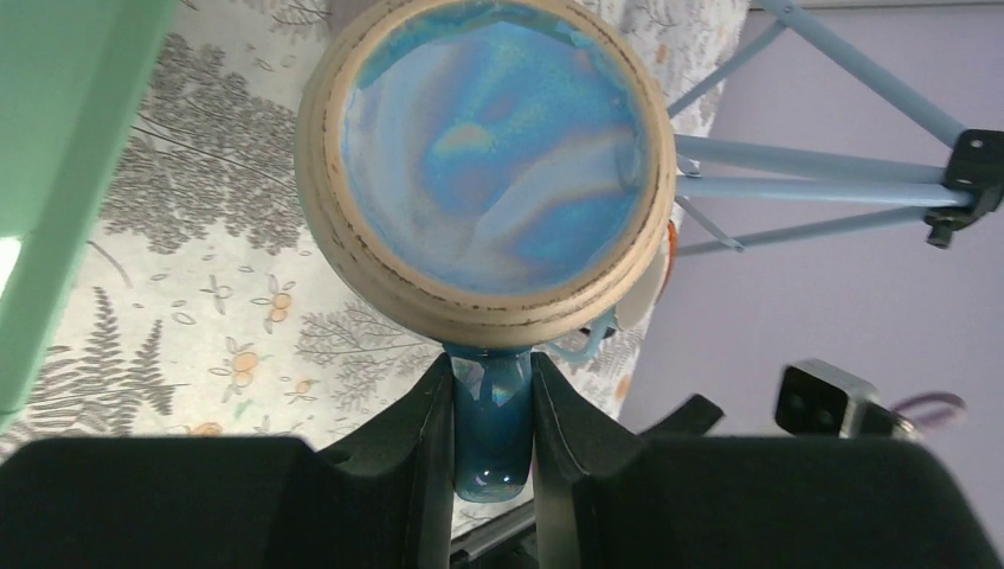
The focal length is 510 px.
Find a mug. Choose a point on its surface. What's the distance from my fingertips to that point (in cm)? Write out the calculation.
Where the fingertips would meet: pixel (497, 354), depth ≈ 14.9 cm
Mug: pixel (486, 135), depth ≈ 10.1 cm
Ahead = object depth − fingertip depth = 10.1 − 14.9 = -4.8 cm
Right of the fingertips ≈ -0.1 cm
Down from the fingertips ≈ -4.9 cm
Total distance = √(ahead² + right² + down²) = √((-4.8)² + (-0.1)² + (-4.9)²) = 6.9 cm
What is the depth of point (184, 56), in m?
0.206
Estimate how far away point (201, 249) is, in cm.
23.4
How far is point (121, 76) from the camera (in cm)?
18.3
